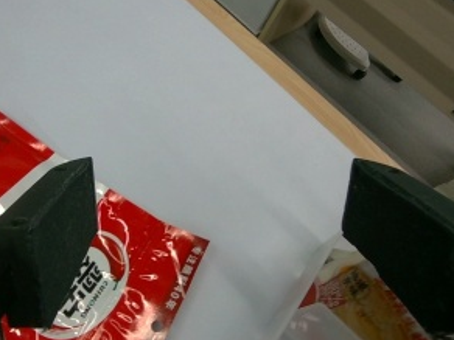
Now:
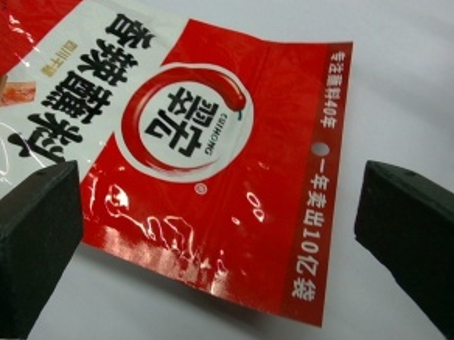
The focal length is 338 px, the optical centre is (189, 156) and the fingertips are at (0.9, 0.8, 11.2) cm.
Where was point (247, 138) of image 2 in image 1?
[113, 308]
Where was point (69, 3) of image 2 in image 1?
[24, 169]
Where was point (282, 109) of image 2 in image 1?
[145, 286]
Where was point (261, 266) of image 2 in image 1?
out of view
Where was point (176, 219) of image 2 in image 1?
out of view
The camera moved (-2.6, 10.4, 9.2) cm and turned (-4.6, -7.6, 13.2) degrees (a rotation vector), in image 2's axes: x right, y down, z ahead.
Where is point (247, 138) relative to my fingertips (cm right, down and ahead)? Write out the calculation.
Match in image 1: (113, 308)
Lens distortion: small
With the camera's turn undone = (113, 308) rotated by (4.6, 7.6, -13.2) degrees = (192, 282)
Parallax in y = 282 − 138 = 144 px
Pixels from centre = 282 − 156 = 126 px
Depth = (focal length × move down − pixels from centre × move ahead) ÷ parallax = (338 × 10.4 − 126 × 9.2) ÷ 144 = (3515.2 − 1159.2) ÷ 144 = 2356 ÷ 144 = 16.4 cm
Right of the camera = (x − centre x) × depth ÷ focal length = (247 − 189) × 16.4 ÷ 338 = 2.8 cm
Down from the camera = (y − centre y) × depth ÷ focal length = (138 − 156) × 16.4 ÷ 338 = -0.9 cm
Offset = (right, down, depth) − fingertips = (2.8, -0.9, 16.4) − (0.9, 0.8, 11.2) = (1.9, -1.7, 5.2) cm
Between the fingers? no
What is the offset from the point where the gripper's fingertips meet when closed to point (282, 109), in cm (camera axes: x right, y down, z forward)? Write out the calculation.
Match in image 1: (145, 286)
Lens distortion: small
With the camera's turn undone = (145, 286) rotated by (4.6, 7.6, -13.2) degrees = (217, 257)
Parallax in y = 257 − 109 = 148 px
Pixels from centre = 257 − 156 = 101 px
Depth = (focal length × move down − pixels from centre × move ahead) ÷ parallax = (338 × 10.4 − 101 × 9.2) ÷ 148 = (3515.2 − 929.2) ÷ 148 = 2586 ÷ 148 = 17.5 cm
Right of the camera = (x − centre x) × depth ÷ focal length = (282 − 189) × 17.5 ÷ 338 = 4.8 cm
Down from the camera = (y − centre y) × depth ÷ focal length = (109 − 156) × 17.5 ÷ 338 = -2.4 cm
Offset = (right, down, depth) − fingertips = (4.8, -2.4, 17.5) − (0.9, 0.8, 11.2) = (3.9, -3.2, 6.3) cm
Between the fingers? no
